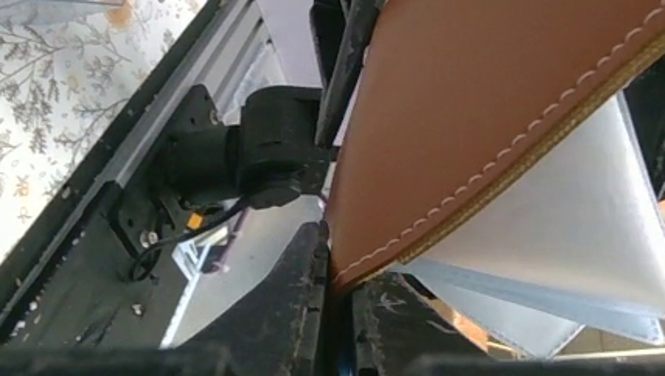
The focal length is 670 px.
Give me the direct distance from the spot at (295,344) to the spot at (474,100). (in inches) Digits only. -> 1.9
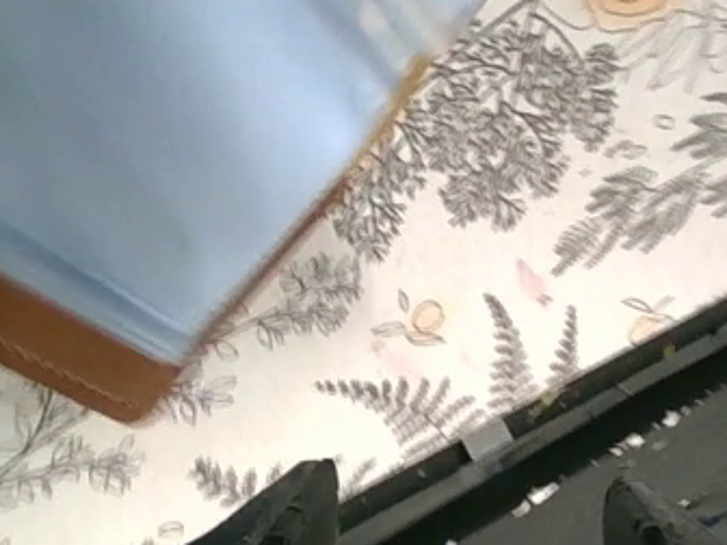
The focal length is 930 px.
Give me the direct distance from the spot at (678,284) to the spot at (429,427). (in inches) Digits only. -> 3.2
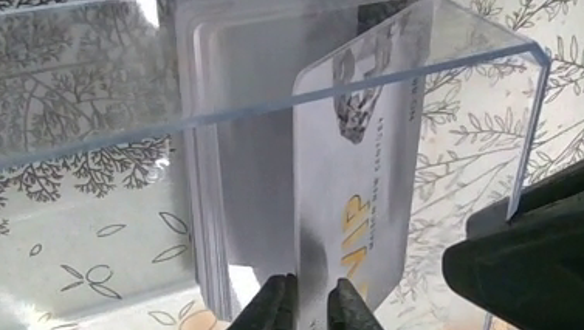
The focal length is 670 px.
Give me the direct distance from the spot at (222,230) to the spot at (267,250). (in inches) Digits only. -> 1.0
